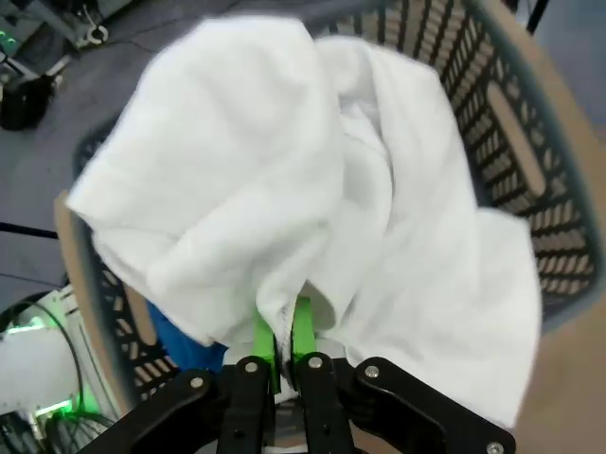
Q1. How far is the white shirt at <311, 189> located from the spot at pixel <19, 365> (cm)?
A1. 54.5 cm.

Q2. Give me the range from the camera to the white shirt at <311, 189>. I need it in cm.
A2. 12.6 cm.

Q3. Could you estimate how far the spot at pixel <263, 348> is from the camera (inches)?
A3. 4.5 in.

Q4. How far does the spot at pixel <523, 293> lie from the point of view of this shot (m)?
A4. 0.155 m.

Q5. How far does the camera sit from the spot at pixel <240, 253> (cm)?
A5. 12.6 cm.

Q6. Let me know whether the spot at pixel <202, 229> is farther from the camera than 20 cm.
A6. No.

